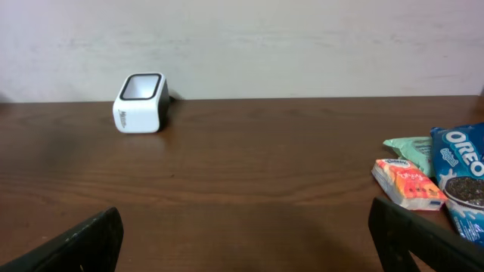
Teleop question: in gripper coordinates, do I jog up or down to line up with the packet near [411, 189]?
down
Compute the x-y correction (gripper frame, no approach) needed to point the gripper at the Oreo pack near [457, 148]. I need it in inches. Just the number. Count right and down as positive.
[11.6, 3.2]
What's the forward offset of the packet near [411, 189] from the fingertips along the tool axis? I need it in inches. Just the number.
6.9
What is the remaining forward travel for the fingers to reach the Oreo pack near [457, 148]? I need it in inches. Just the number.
8.7
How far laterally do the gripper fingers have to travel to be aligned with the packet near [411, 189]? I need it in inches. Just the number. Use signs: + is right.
8.2
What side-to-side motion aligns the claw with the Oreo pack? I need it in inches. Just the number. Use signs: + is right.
11.6
